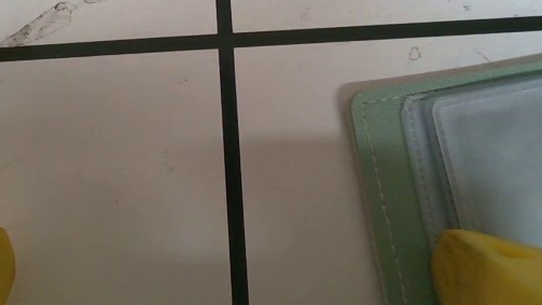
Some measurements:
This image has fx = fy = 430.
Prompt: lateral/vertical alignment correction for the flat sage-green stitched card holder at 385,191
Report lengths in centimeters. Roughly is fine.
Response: 4 centimeters right, 1 centimeter up

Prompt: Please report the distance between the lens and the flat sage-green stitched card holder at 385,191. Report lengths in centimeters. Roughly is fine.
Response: About 10 centimeters

